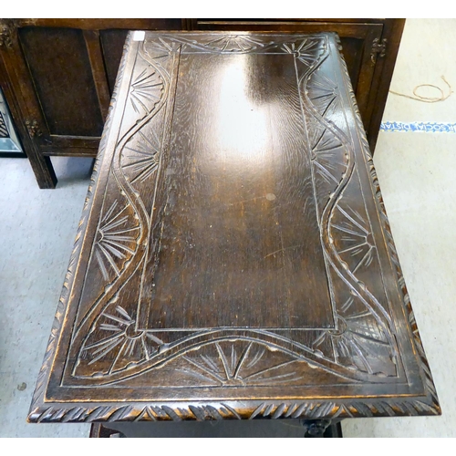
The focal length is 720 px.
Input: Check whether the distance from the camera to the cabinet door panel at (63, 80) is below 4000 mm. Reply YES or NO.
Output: YES
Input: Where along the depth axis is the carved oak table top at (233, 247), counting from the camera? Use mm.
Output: 1388
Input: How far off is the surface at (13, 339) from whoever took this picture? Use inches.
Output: 78.6
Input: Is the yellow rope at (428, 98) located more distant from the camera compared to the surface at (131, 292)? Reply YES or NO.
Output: YES
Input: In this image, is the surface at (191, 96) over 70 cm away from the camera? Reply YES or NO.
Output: YES
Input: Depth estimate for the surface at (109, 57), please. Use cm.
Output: 213.2
